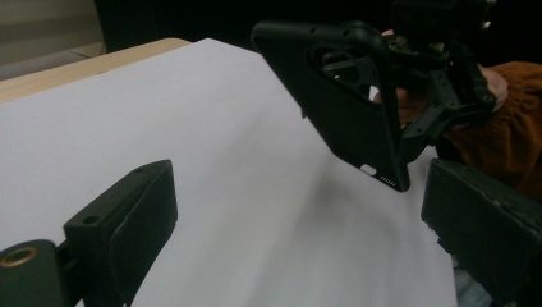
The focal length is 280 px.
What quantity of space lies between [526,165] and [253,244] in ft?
0.88

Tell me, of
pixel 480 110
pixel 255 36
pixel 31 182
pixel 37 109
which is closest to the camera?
pixel 255 36

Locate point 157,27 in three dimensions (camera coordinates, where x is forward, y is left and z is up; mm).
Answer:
(1363, 562, 623)

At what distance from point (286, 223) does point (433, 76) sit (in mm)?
166

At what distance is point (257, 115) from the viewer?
0.39 metres

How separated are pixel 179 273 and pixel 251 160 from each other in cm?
14.4

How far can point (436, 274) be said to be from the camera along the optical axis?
230mm

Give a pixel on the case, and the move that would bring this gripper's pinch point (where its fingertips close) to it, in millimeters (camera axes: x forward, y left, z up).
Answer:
(345,109), offset (53, -35, 34)

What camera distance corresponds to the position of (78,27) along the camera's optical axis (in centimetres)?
146.8

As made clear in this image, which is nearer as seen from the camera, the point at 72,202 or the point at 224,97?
the point at 72,202

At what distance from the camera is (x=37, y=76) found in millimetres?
422

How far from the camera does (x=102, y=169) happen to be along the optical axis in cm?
26.6

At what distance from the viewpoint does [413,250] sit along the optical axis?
0.810 feet

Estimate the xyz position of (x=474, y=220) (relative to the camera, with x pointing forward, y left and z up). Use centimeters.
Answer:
(7.2, -5.3, -1.8)

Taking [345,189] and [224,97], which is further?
[224,97]

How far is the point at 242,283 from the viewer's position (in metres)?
0.20

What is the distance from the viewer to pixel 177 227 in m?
0.23

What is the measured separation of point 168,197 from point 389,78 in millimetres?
102
